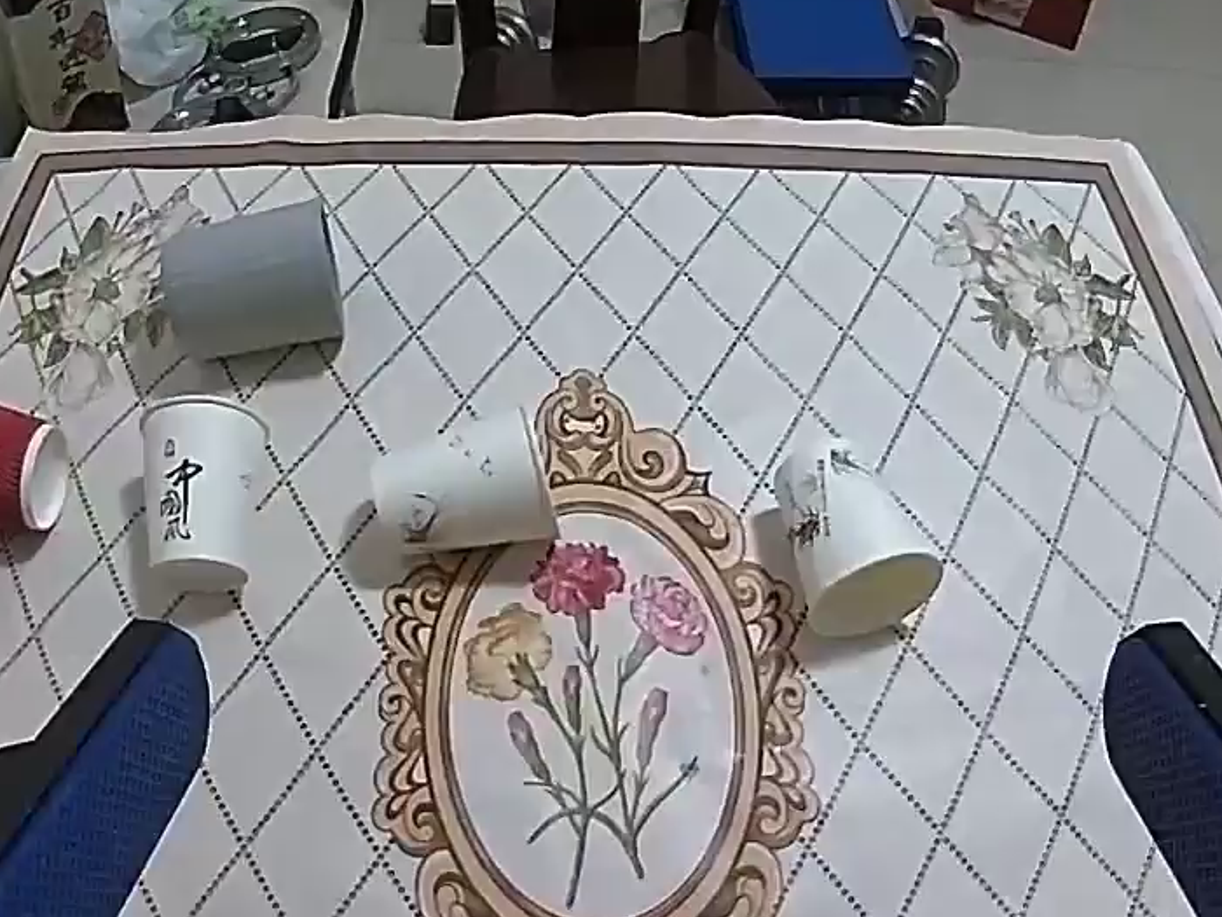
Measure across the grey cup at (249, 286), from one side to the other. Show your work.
Real size: about 8.1 cm
Edge pixels: (237, 215), (261, 350)
Apparent size = sqrt((261 - 237)^2 + (350 - 215)^2) = 137 px
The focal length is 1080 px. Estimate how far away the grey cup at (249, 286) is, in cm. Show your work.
Distance = focal length * real size / apparent size = 1080 * 8.1 / 137 = 63.9 cm
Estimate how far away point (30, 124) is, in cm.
116.7
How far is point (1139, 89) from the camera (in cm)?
220.1
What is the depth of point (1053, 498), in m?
0.626
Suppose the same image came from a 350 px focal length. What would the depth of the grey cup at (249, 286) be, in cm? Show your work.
Distance = focal length * real size / apparent size = 350 * 8.1 / 137 = 20.7 cm
